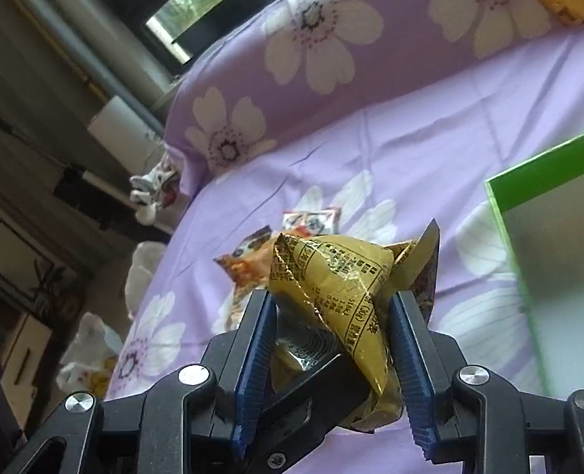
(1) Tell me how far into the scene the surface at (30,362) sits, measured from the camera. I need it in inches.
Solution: Roughly 69 in.
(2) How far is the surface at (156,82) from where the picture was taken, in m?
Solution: Roughly 1.36 m from the viewpoint.
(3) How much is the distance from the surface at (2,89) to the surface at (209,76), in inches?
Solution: About 53 in.
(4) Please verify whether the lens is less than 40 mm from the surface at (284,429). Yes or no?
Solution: No.
